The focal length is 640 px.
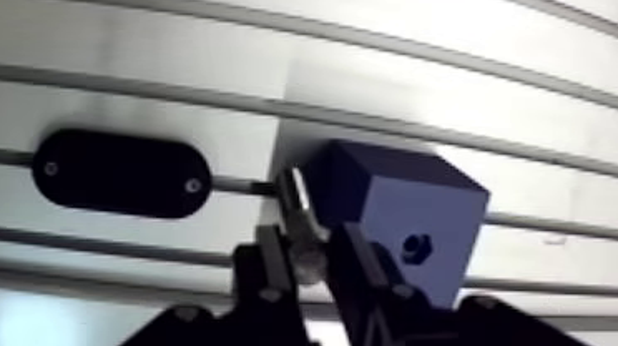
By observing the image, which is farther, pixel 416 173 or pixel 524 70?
pixel 524 70

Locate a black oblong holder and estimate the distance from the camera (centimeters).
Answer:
[123,173], 34.6 centimeters

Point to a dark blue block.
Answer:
[411, 212]

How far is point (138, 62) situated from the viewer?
0.34m

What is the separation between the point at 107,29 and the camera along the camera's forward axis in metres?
0.33

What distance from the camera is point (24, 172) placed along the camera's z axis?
0.34 meters

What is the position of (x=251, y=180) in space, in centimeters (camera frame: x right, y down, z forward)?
(-3.5, 0.5, 39.0)

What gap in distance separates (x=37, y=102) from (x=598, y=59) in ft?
1.22

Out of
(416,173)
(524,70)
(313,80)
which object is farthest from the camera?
(524,70)

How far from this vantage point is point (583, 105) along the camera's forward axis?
16.79 inches

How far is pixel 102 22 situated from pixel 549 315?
15.50 inches

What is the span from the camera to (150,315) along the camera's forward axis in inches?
14.98

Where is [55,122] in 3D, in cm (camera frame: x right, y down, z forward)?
(-14.3, -2.9, 34.1)

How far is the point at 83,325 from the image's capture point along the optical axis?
14.63 inches

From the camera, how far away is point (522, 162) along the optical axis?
0.43 metres

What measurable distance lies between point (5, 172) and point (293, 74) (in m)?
0.18

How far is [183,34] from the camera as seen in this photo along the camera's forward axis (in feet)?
1.13

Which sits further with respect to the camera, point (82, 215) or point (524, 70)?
point (524, 70)

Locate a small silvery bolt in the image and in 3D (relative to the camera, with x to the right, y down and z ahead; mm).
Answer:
[298, 208], at (-3, 11, 190)

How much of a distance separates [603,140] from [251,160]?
0.26 meters
